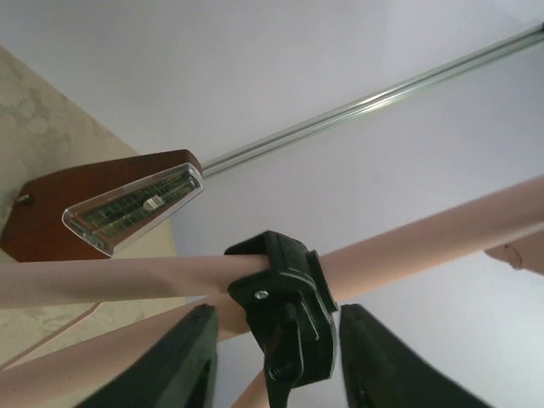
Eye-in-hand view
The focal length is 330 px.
> Figure out whether the black clamp near 285,310 or pixel 186,189 is nearer the camera.
the black clamp near 285,310
> Give the depth of pixel 242,368 relative to the camera.
25.9 inches
> what depth is pixel 82,83 at
20.4 inches
